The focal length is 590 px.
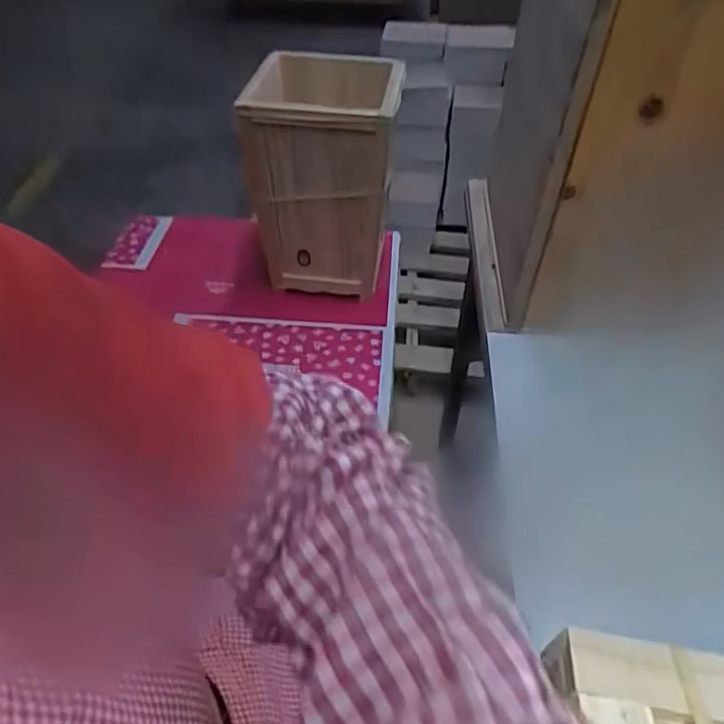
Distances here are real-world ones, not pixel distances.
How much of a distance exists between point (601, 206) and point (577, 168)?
5.2 cm

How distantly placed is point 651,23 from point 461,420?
1088 millimetres

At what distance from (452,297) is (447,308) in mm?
35

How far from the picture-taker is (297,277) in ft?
3.773

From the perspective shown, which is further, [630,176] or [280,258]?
[280,258]

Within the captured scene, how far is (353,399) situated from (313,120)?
28.45 inches

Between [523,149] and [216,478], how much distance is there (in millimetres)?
1060

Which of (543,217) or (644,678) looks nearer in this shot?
(644,678)

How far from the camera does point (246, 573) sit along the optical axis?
234 mm

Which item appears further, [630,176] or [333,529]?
[630,176]

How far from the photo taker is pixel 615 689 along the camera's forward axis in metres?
0.206

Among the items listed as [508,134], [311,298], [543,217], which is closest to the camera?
[543,217]

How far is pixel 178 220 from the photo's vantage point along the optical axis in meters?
1.350

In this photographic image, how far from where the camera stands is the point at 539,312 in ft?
2.320

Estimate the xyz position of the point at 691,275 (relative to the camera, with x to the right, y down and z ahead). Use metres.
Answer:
(0.358, -0.094, 0.638)

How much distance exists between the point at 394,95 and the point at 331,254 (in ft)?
0.984

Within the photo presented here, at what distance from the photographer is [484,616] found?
0.180 meters

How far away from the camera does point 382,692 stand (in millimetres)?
176

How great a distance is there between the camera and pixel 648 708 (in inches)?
8.01

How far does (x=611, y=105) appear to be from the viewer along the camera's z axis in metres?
0.525

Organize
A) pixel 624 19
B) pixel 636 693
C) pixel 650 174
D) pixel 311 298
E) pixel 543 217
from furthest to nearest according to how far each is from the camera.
pixel 311 298 > pixel 543 217 > pixel 650 174 > pixel 624 19 > pixel 636 693

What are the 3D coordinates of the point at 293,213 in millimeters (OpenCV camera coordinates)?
(-124, -270, 1062)

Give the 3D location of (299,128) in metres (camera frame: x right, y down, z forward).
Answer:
(-0.098, -0.362, 0.909)
